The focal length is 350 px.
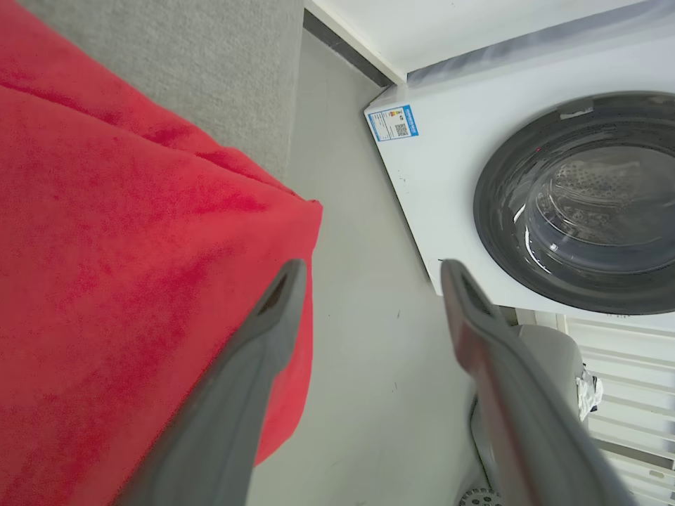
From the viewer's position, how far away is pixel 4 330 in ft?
0.38

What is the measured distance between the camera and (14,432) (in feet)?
0.39

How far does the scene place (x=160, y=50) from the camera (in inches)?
5.82

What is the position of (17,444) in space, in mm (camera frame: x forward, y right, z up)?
(118, -107, -64)

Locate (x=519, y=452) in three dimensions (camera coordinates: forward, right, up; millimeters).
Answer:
(57, 32, -35)

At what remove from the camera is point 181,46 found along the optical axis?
15.4 cm

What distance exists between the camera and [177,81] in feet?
0.50

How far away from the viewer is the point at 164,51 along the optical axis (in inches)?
5.87

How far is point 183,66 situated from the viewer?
156mm

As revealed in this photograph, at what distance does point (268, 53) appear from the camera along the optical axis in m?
0.19

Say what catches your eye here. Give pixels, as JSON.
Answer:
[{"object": "washing machine", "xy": [588, 204]}]
